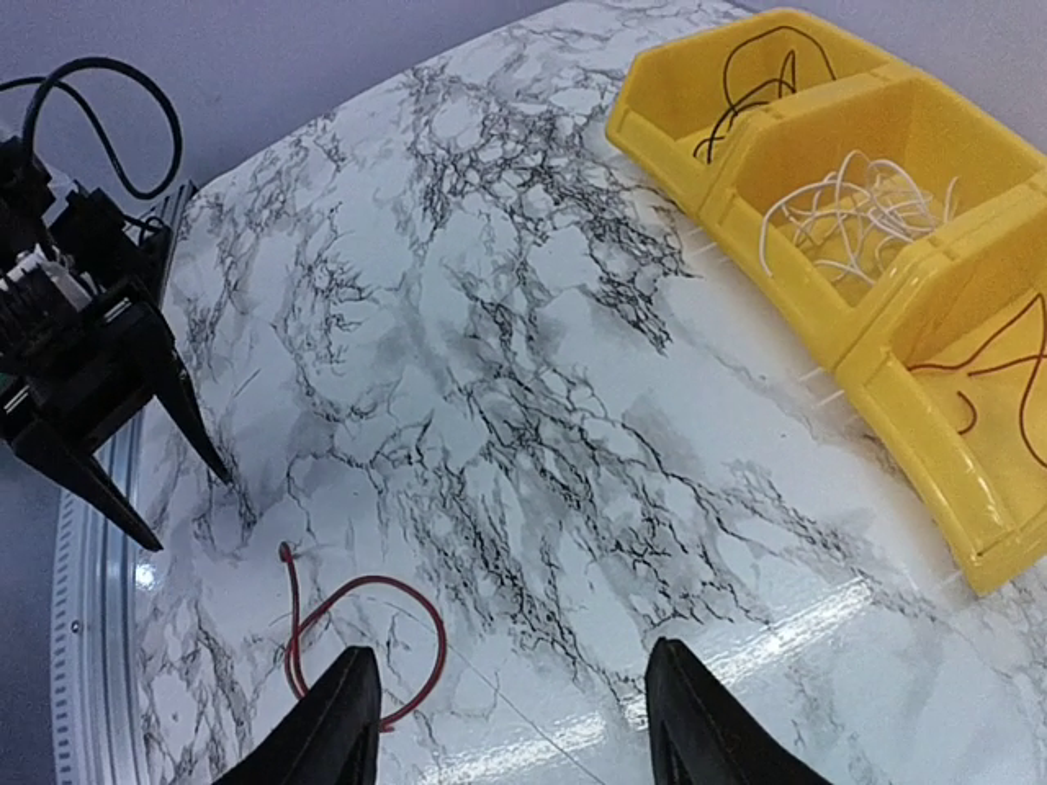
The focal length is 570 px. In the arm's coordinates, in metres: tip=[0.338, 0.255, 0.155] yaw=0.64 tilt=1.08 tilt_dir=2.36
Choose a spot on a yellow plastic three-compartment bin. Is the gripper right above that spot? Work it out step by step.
Yellow plastic three-compartment bin: pixel (933, 301)
Where the gripper would land: (609, 703)
Offset right in the image ≈ 0.164 m
Offset up in the image ≈ 0.126 m
Image right, in the arm's axes = (cos(yaw), sin(yaw)) = (cos(0.64), sin(0.64)) = (0.802, 0.597)
Image up, in the arm's axes = (-sin(yaw), cos(yaw)) = (-0.597, 0.802)
Move = offset right * image right + offset up * image up = 0.164 * (0.802, 0.597) + 0.126 * (-0.597, 0.802) = (0.056, 0.199) m
Goal = tip + move = (0.338, 0.255) + (0.056, 0.199) = (0.394, 0.454) m
Distance to move = sqrt(0.056^2 + 0.199^2) = 0.207 m
Lined up (within 0.02 m)? 0.207 >= 0.02, so no
